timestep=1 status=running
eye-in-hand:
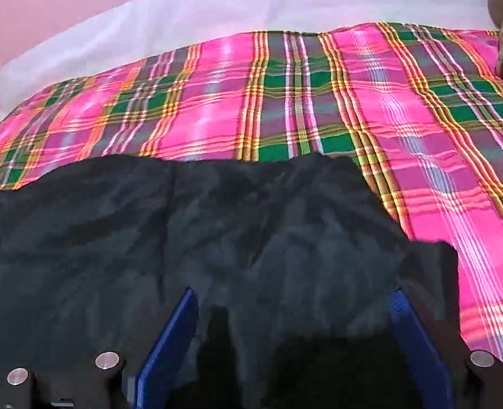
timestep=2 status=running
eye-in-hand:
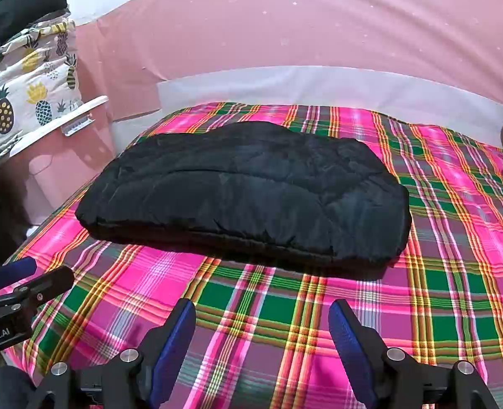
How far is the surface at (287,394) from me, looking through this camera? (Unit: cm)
Around 18.0 cm.
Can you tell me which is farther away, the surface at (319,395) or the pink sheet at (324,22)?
The pink sheet at (324,22).
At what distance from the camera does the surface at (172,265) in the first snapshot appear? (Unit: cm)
Around 18.9 cm.
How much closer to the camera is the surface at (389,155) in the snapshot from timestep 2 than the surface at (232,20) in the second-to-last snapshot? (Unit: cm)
8.9 cm.
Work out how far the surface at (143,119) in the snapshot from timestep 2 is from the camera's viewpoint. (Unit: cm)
Around 109.4 cm.
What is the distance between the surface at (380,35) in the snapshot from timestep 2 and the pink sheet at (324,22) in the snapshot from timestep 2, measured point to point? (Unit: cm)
Around 18.0 cm.
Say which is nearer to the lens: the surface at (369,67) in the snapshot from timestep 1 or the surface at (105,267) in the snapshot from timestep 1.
The surface at (105,267) in the snapshot from timestep 1.
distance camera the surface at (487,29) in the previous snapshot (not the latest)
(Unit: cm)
Around 55.0 cm.
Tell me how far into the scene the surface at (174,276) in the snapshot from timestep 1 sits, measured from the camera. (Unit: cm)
Around 18.4 cm.
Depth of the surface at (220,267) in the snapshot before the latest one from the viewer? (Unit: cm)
Around 18.5 cm.
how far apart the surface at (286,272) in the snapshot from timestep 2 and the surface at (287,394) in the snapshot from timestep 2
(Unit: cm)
Around 15.0 cm.
